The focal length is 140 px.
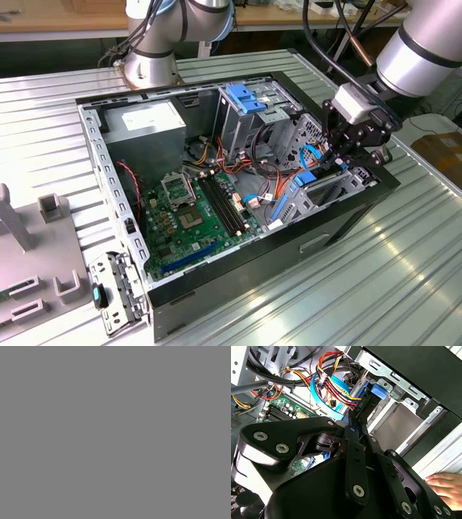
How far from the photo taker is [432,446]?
0.506 feet

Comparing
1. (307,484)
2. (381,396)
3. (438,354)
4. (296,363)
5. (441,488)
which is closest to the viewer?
(307,484)

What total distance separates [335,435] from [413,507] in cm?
6.9

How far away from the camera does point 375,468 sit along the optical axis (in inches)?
3.75

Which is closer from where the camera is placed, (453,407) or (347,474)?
(347,474)

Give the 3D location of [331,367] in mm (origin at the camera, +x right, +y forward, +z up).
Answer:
(-22, 224, 102)

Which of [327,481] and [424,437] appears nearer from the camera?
[327,481]

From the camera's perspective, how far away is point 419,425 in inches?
6.10

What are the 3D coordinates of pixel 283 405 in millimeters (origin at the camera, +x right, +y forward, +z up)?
(-139, 315, 58)

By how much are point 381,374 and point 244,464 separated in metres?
0.126

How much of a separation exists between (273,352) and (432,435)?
0.862 ft

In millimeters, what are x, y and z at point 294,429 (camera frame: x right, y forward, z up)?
(-31, 86, 1)

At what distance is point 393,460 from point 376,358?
0.298 feet

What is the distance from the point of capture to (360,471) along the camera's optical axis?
0.248ft

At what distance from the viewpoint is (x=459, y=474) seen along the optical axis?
35.8cm

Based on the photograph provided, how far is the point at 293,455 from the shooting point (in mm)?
69

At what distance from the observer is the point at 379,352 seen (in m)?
0.122

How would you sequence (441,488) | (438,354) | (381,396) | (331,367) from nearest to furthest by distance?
(438,354)
(381,396)
(331,367)
(441,488)

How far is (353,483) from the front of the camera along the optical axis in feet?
0.219

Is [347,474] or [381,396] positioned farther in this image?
[381,396]

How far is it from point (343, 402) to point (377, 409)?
0.043m

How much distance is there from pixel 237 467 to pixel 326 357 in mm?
139

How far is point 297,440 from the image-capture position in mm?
84
